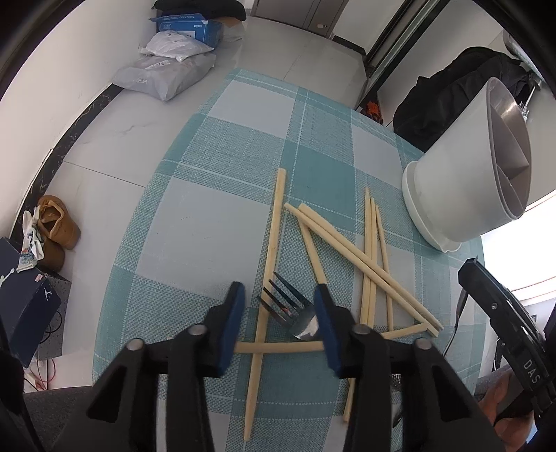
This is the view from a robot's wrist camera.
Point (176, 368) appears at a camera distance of 5.4 cm.
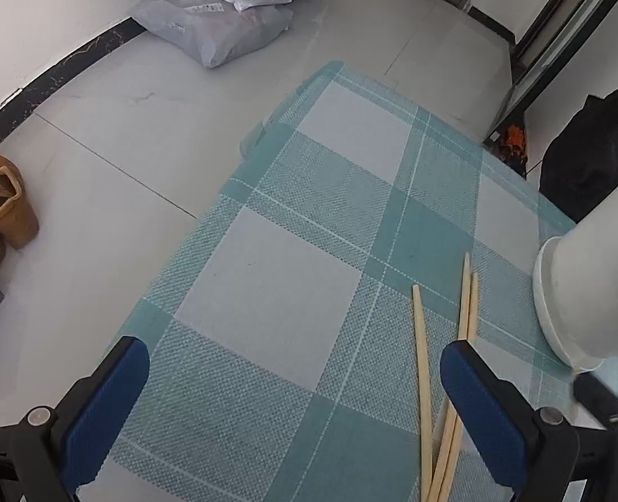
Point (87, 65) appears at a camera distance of 70.8 cm.
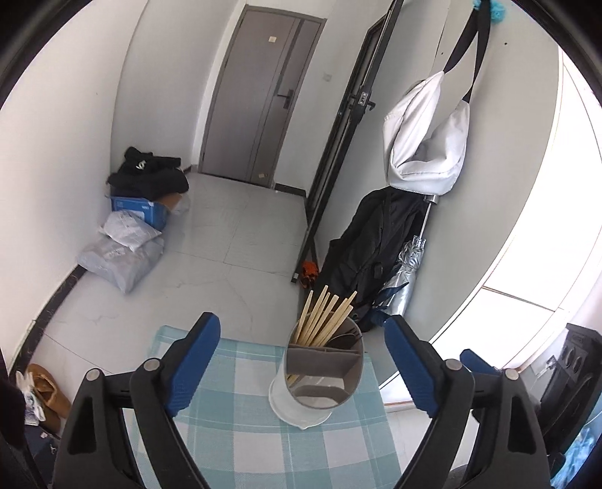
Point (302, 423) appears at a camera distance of 29.7 cm.
